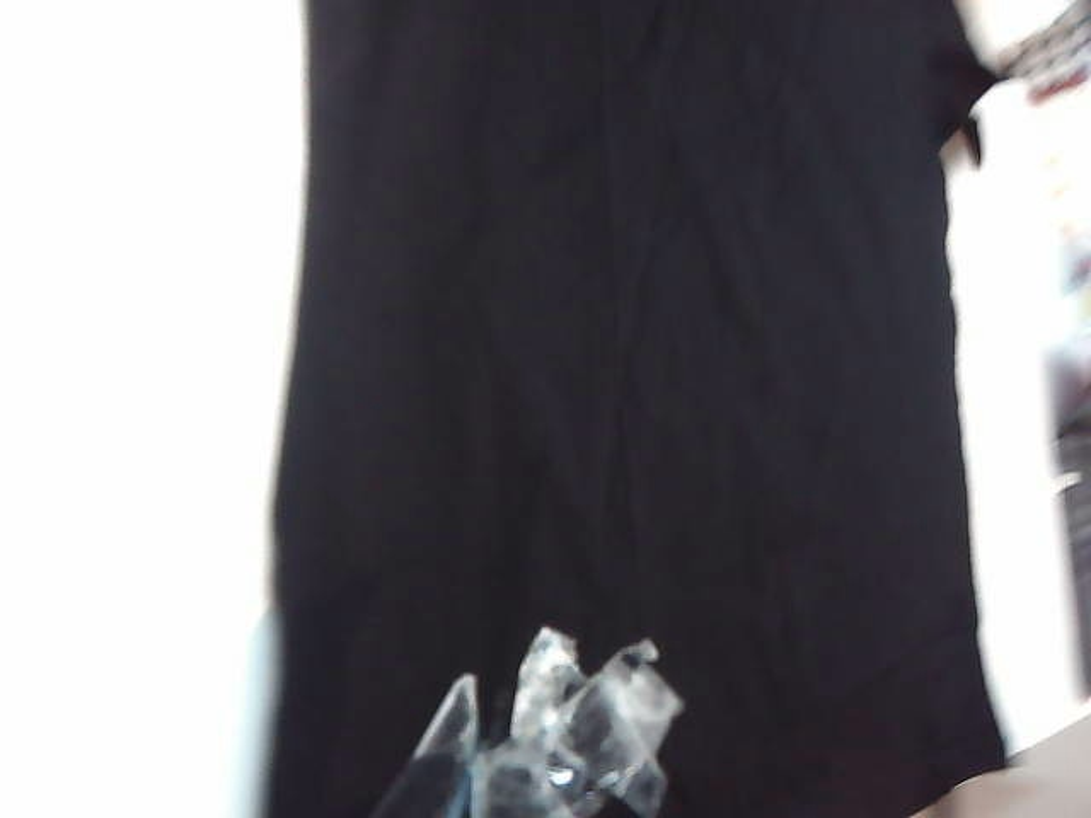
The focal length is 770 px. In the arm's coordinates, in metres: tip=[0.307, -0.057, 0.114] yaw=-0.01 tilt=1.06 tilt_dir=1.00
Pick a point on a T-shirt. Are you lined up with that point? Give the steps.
T-shirt: at (631, 392)
Where the gripper would land if it went straight down: (200, 695)
Gap right in the image ≈ 0.126 m
Gap up in the image ≈ 0.098 m
Image right, in the arm's axes = (cos(yaw), sin(yaw)) = (cos(-0.01), sin(-0.01)) = (1.000, -0.010)
Image up, in the arm's axes = (-sin(yaw), cos(yaw)) = (0.010, 1.000)
Move = gap right · image right + gap up · image up = 0.126 · (1.000, -0.010) + 0.098 · (0.010, 1.000) = (0.127, 0.097) m
Goal = tip + move = (0.307, -0.057) + (0.127, 0.097) = (0.434, 0.040) m
Length of the move = √(0.127² + 0.097²) = 0.160 m
Lined up (within 0.02 m)? 0.160 ≥ 0.02, so no
